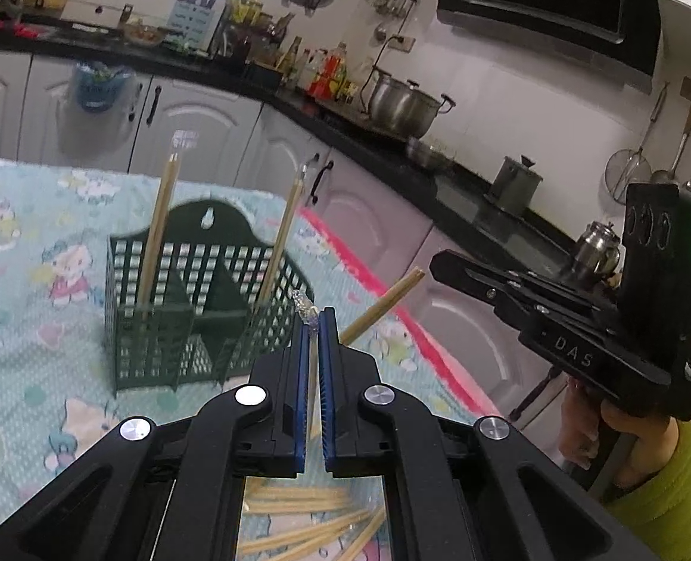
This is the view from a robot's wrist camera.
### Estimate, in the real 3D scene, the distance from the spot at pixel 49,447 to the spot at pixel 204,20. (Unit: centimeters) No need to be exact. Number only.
170

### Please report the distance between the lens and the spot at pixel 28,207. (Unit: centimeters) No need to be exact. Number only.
37

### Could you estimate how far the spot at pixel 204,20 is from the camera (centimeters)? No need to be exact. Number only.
123

